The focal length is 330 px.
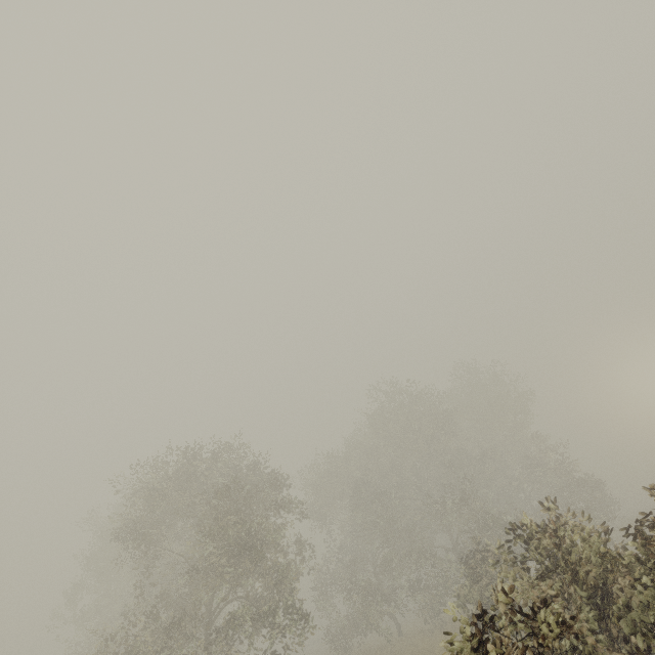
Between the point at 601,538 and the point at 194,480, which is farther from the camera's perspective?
the point at 194,480

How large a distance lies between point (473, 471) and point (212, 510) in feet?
73.1

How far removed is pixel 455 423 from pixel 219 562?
802 inches

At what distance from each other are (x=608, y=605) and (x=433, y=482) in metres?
25.4

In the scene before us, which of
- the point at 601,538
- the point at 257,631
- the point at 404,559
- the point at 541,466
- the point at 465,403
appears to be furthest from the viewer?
the point at 465,403

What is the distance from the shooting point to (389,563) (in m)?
22.7

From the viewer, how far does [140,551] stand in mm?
15570

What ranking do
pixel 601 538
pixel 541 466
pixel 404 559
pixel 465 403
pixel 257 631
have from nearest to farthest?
pixel 601 538
pixel 257 631
pixel 404 559
pixel 541 466
pixel 465 403

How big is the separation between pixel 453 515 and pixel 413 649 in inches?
298

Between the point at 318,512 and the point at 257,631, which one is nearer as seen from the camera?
the point at 257,631

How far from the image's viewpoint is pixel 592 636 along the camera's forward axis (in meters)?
5.71

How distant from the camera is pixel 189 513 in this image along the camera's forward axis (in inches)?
616

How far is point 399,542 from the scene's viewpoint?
24.6m

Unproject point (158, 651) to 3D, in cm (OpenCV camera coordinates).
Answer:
(-620, 1186, 1199)

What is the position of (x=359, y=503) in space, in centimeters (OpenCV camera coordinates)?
(237, 1290, 2406)

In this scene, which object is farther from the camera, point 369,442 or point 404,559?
point 369,442

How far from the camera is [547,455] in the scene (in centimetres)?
2752

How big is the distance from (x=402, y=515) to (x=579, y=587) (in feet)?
67.9

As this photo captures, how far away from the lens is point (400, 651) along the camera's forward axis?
19484mm

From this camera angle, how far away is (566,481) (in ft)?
85.4

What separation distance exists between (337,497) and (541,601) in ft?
87.9

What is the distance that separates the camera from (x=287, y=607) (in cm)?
1289
